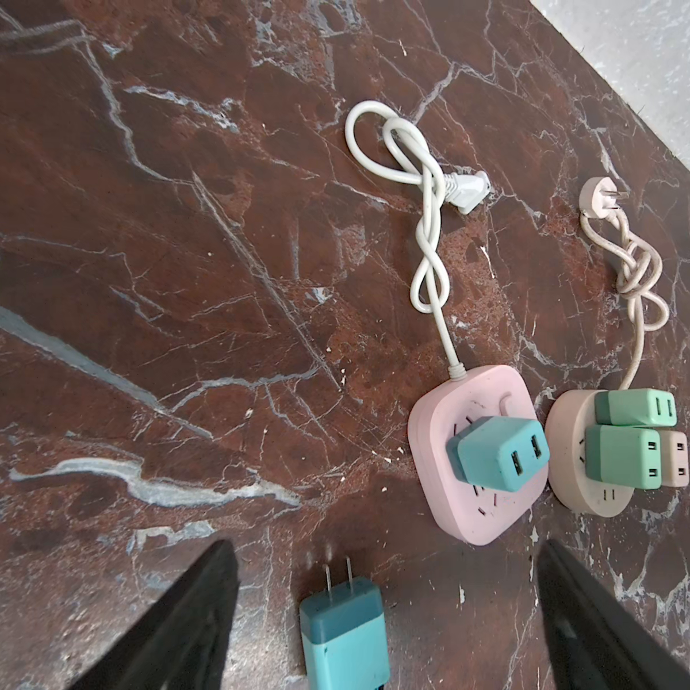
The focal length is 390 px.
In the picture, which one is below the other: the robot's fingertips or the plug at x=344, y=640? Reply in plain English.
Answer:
In the picture, the plug at x=344, y=640 is below the robot's fingertips.
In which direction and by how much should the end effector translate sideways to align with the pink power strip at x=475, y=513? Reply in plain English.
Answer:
The arm's lateral step to align the jaws with the pink power strip at x=475, y=513 is 0.057 m to the right.
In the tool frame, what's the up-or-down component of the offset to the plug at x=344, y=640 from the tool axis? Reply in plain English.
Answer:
In end-effector coordinates, the vertical delta from the gripper's pointing axis to the plug at x=344, y=640 is 0.128 m down.
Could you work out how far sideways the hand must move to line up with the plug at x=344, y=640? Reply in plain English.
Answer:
The side-to-side move that centers the gripper on the plug at x=344, y=640 is 0.022 m to the left.
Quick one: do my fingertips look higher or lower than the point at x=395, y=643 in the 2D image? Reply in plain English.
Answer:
The fingertips are higher in the 2D image.
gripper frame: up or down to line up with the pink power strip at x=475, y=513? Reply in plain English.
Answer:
In the end effector's frame, the vertical direction toward the pink power strip at x=475, y=513 is down.
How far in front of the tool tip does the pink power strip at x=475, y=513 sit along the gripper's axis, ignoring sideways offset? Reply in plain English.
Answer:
Measured along the approach axis, the fingertips are short of the pink power strip at x=475, y=513 by 0.115 m.
